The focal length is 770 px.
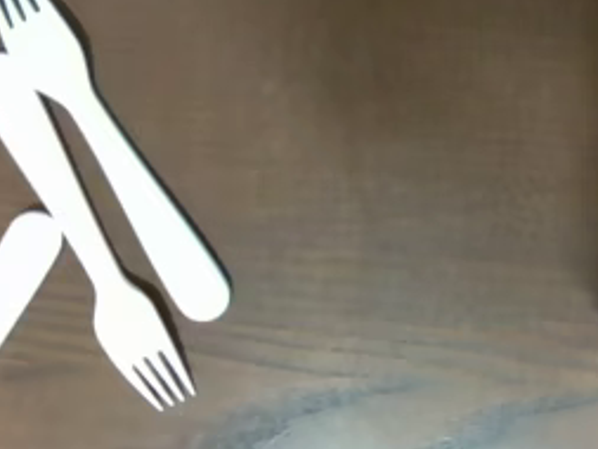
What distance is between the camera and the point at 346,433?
1.037 feet

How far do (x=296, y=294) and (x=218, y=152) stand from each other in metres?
0.066

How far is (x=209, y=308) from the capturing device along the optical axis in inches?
12.81

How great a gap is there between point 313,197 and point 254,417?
9.5 cm

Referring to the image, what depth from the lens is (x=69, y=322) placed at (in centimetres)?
33.4

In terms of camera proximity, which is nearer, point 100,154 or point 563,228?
point 563,228

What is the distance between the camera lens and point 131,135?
33.2cm

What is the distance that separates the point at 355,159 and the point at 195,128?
0.067 meters

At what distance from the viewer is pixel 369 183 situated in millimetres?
317

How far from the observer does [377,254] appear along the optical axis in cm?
31.6

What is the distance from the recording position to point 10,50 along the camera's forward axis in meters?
0.339

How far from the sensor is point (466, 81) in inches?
12.27

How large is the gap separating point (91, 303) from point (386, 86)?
152 millimetres

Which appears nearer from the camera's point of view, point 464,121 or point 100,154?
point 464,121

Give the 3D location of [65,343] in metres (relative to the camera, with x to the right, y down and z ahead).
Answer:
(-0.096, 0.050, 0.335)

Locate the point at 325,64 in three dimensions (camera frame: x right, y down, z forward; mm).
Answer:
(12, -64, 320)

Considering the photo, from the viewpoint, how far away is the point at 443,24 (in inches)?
12.34

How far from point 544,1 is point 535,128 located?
0.051 meters

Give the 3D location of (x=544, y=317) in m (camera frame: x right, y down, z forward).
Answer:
(0.101, 0.038, 0.304)

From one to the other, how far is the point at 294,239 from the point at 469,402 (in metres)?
0.099
